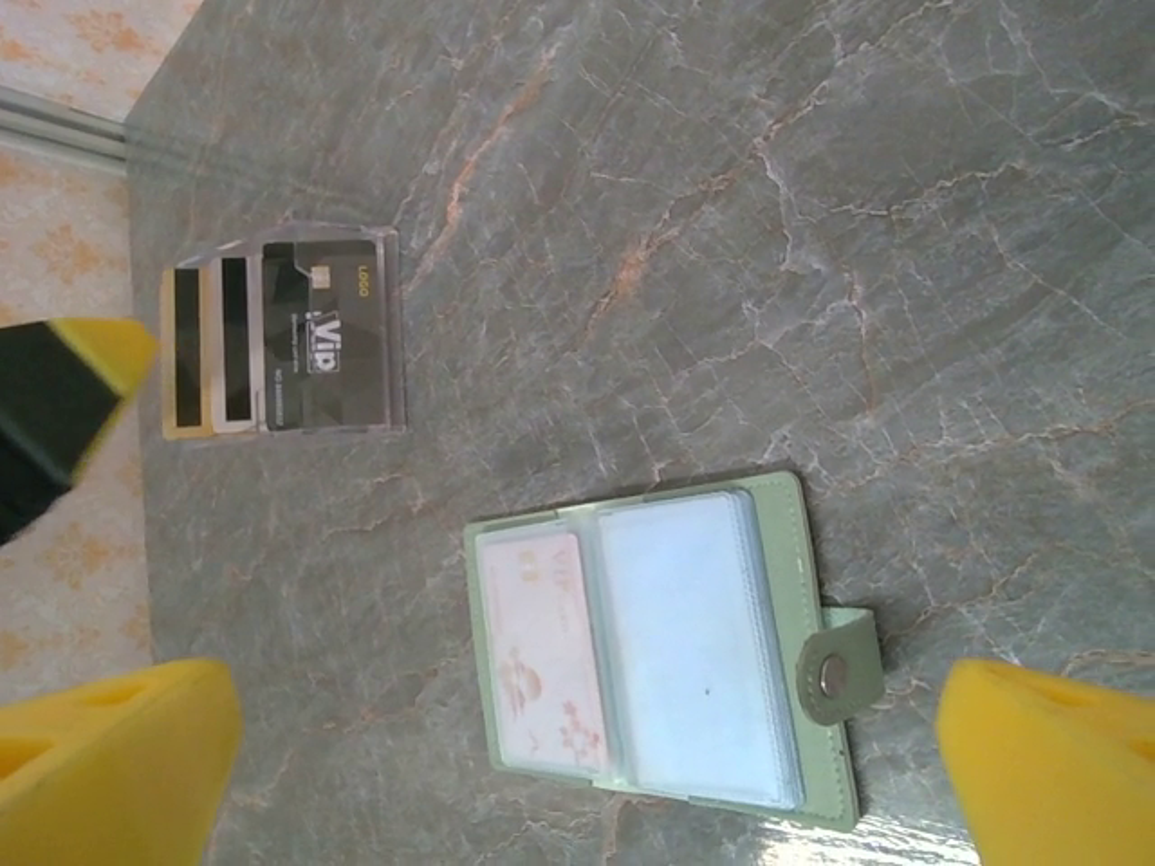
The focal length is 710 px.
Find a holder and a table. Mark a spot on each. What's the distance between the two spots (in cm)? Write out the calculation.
Holder: at (780, 561), depth ≈ 21.3 cm
Table: at (813, 217), depth ≈ 21.3 cm
Offset across the image ≈ 10.5 cm
Depth offset = 21.3 - 21.3 = 0.0 cm
Straight-line distance = sqrt(offset across the image^2 + depth offset^2) = sqrt(10.5^2 + 0.0^2) = 10.5 cm
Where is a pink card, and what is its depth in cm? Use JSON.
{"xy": [533, 652], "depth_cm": 27.5}
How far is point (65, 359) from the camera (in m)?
0.25
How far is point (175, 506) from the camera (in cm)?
55.3
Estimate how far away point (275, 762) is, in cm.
43.9
